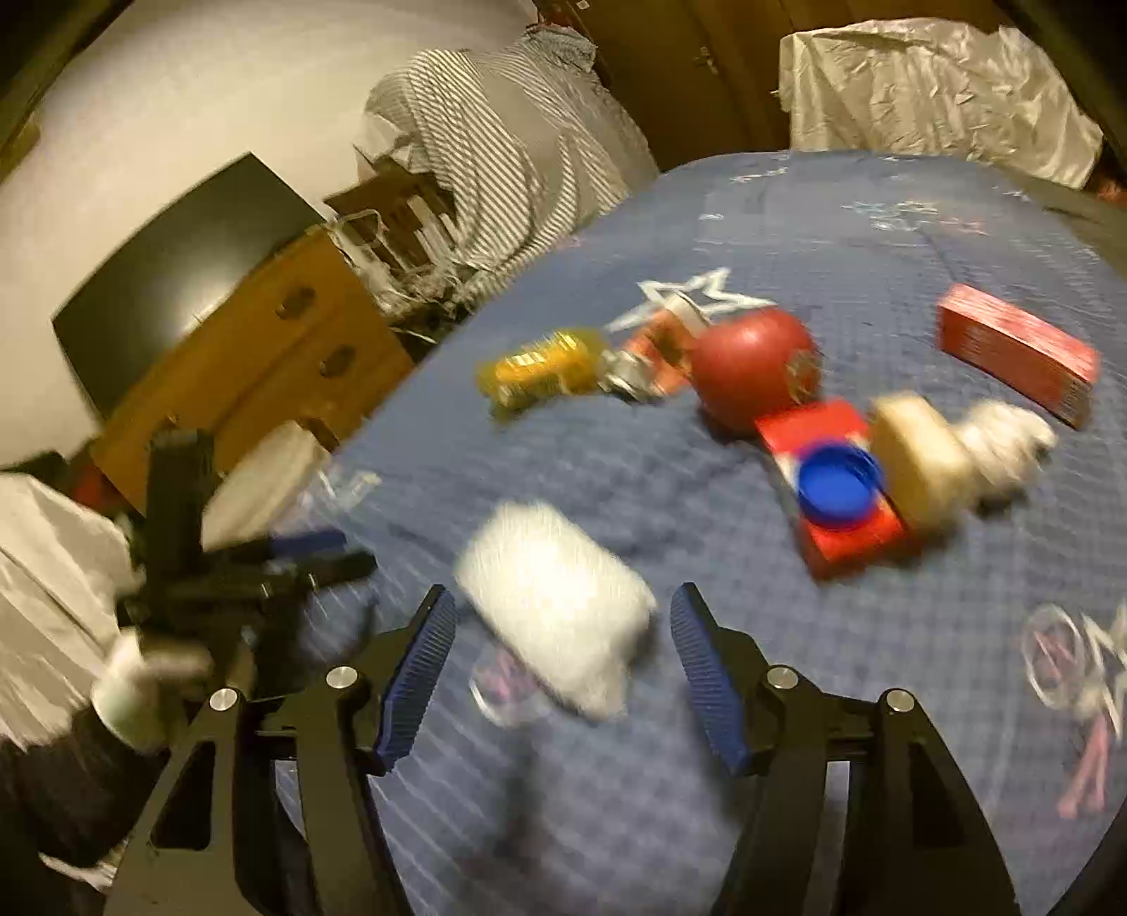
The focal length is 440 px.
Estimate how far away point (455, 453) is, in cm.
34.8
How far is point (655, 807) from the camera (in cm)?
12.4
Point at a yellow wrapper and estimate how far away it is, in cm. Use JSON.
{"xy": [539, 367], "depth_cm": 32.5}
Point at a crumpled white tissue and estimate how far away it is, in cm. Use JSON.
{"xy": [557, 607], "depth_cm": 16.4}
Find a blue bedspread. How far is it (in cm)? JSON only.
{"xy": [634, 811], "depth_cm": 12.5}
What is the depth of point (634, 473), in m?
0.25
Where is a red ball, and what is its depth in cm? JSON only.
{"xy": [751, 367], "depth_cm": 20.7}
